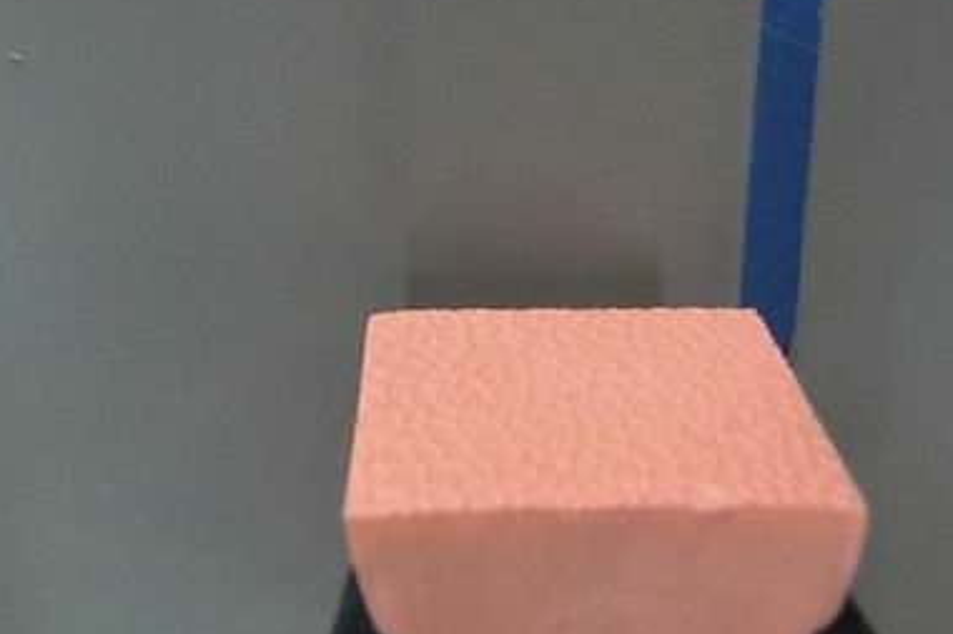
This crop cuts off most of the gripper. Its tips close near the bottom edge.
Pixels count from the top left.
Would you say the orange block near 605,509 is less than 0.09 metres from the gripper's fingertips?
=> yep
